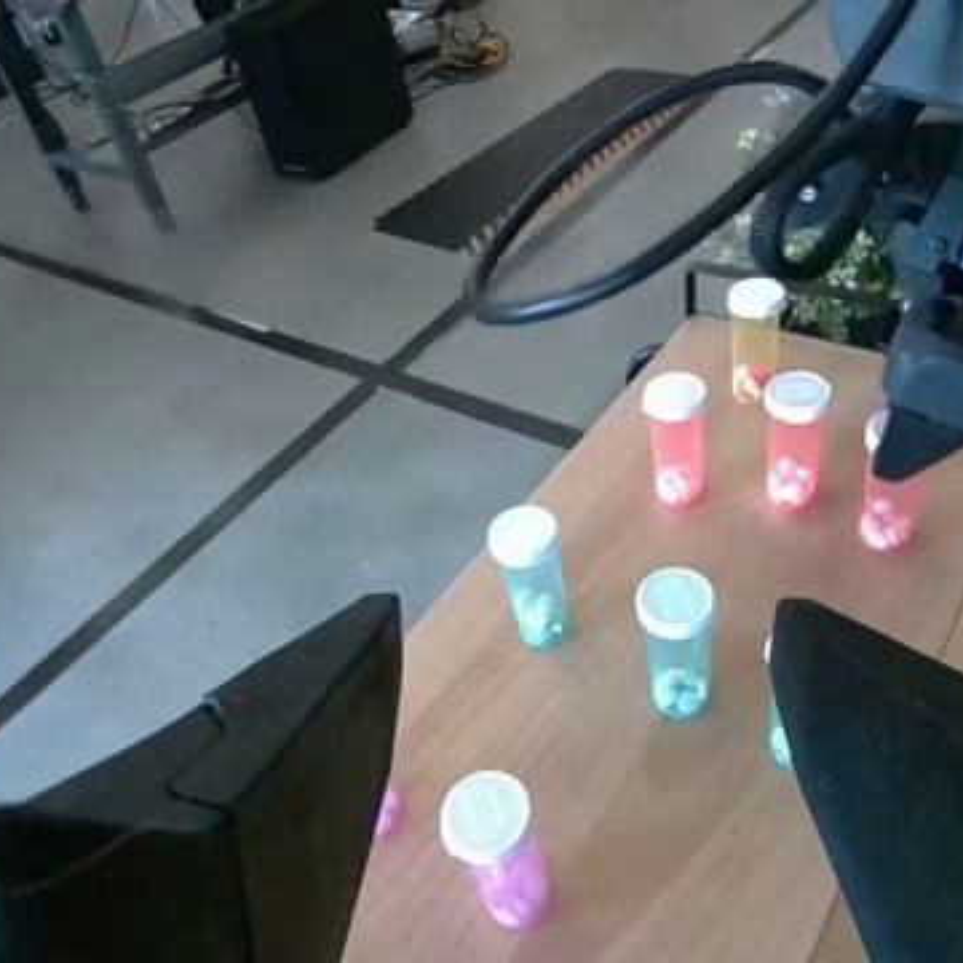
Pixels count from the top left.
Q: Give the straight-line distance between the cap located at (522,530) and the tool tip. (Unit: inches) Number only.
A: 9.1
Q: Hey, is the pink bottle located at (485,806) within 4.1 inches of your fingertips right now?
A: no
